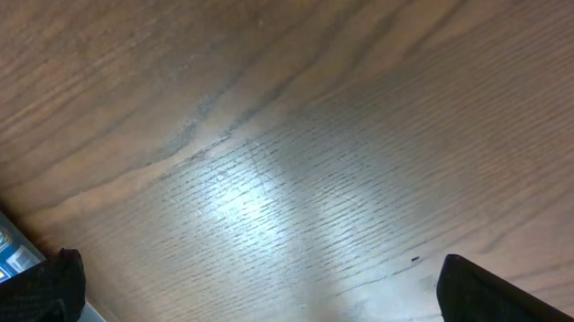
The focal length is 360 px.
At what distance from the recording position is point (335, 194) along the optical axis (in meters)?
0.264

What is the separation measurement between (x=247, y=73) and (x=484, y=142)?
0.548ft

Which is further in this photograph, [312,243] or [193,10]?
[312,243]

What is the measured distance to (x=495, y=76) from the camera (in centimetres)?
23.2

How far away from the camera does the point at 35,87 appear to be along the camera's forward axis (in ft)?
0.697

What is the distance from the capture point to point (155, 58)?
0.211 metres

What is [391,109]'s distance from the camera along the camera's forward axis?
23.7 centimetres

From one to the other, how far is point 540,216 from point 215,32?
27.3cm

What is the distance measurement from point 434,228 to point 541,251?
9.4cm

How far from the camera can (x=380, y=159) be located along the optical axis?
0.253m

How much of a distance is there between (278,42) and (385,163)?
0.112 meters

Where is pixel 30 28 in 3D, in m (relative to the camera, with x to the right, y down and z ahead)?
(-0.151, -0.079, 0.197)

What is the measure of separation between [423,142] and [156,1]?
19.2cm

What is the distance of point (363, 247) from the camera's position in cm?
28.8

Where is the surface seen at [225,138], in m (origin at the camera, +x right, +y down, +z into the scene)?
(-0.041, -0.015, 0.238)

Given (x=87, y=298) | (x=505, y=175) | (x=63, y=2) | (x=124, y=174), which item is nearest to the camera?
(x=63, y=2)

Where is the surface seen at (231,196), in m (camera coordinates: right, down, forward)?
(-0.041, 0.026, 0.259)

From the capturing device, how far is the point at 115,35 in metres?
0.202

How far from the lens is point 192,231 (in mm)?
270

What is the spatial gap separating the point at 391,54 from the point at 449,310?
6.44 inches

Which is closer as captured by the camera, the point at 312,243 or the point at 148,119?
the point at 148,119

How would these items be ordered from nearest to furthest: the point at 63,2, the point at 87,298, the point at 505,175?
the point at 63,2 → the point at 505,175 → the point at 87,298

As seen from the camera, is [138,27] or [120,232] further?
[120,232]
